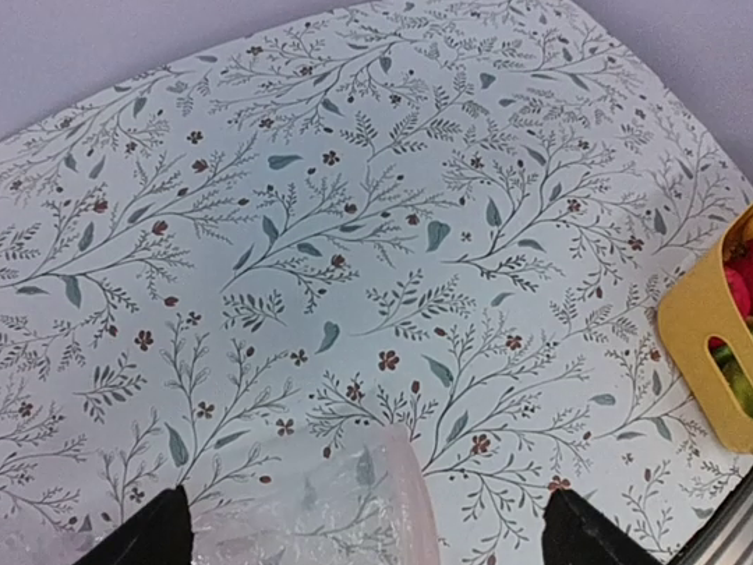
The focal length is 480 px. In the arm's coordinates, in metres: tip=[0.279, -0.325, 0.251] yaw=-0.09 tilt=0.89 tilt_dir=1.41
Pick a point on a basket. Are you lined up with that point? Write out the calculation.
Basket: at (748, 348)
Spot straight below the gripper: (341, 499)
Gap right in the image ≈ 0.282 m
Gap up in the image ≈ 0.073 m
Image right, in the arm's axes = (cos(yaw), sin(yaw)) = (cos(-0.09), sin(-0.09)) = (0.996, -0.090)
Image up, in the arm's axes = (-sin(yaw), cos(yaw)) = (0.090, 0.996)
Move = gap right × image right + gap up × image up = 0.282 × (0.996, -0.090) + 0.073 × (0.090, 0.996) = (0.287, 0.047) m
New position = tip + move = (0.279, -0.325) + (0.287, 0.047) = (0.566, -0.278) m
Length of the move = √(0.287² + 0.047²) = 0.291 m
Lined up (within 0.02 m)? 0.291 ≥ 0.02, so no
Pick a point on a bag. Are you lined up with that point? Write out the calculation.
Bag: at (301, 550)
Spot straight below the gripper: (341, 499)
Gap right in the image ≈ -0.028 m
Gap up in the image ≈ -0.040 m
Image right, in the arm's axes = (cos(yaw), sin(yaw)) = (cos(-0.09), sin(-0.09)) = (0.996, -0.090)
Image up, in the arm's axes = (-sin(yaw), cos(yaw)) = (0.090, 0.996)
Move = gap right × image right + gap up × image up = -0.028 × (0.996, -0.090) + (-0.040) × (0.090, 0.996) = (-0.031, -0.037) m
New position = tip + move = (0.279, -0.325) + (-0.031, -0.037) = (0.248, -0.362) m
Length of the move = √((-0.031)² + (-0.037)²) = 0.048 m
Lined up (within 0.02 m)? 0.048 ≥ 0.02, so no
